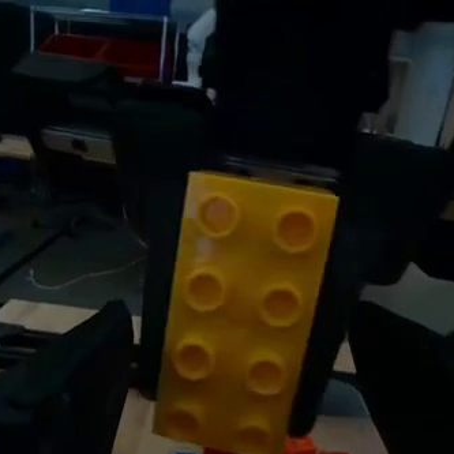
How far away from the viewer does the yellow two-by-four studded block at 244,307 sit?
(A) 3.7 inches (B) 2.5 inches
(A)
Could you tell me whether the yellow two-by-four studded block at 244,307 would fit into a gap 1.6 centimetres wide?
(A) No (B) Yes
(A)
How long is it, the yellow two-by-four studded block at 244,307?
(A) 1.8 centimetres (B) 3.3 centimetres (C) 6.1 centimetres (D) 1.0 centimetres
(C)
